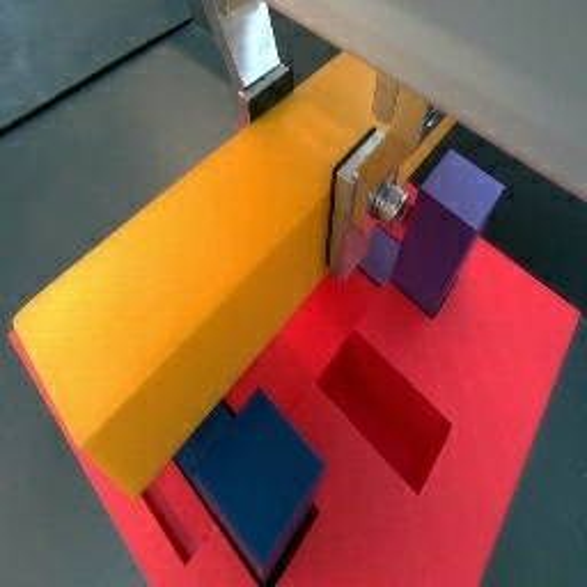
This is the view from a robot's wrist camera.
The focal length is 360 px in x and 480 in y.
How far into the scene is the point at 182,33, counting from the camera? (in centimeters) ~42.5 cm
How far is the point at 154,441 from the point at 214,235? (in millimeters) ~46 mm
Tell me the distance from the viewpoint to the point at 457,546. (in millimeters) ~153 mm
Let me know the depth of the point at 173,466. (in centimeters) ~17.3 cm
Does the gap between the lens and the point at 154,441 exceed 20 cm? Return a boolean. false
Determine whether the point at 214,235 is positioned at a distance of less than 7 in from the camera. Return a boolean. true
